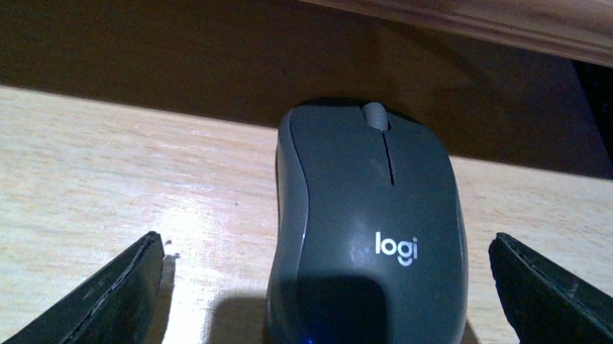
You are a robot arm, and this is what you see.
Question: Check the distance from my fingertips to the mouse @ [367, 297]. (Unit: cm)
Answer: 1.6 cm

